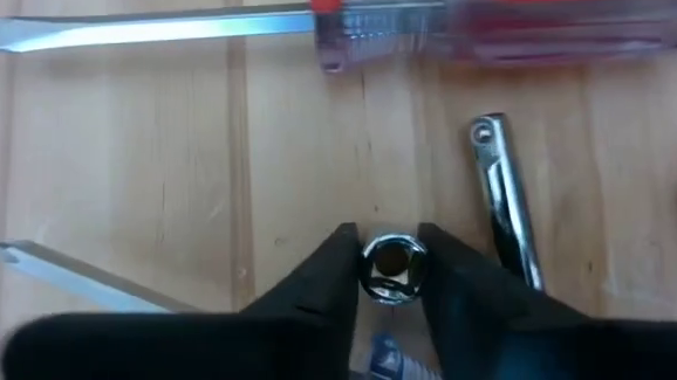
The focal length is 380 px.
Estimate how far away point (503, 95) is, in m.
0.111
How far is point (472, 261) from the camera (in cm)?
8.0
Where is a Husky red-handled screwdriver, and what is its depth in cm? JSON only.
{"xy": [504, 7], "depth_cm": 8.6}
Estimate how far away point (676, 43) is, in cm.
9.2
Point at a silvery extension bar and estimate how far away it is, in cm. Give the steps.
Location: (504, 206)
Edges: (488, 208), (525, 200)
Size in pixels = sqrt((525 - 488)^2 + (208 - 200)^2) = 38 px
Actual size: about 1.0 cm
Depth = focal length * actual size / size in pixels = 380 * 1.0 / 38 = 10.0 cm
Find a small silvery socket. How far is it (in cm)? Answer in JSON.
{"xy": [389, 268], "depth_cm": 9.4}
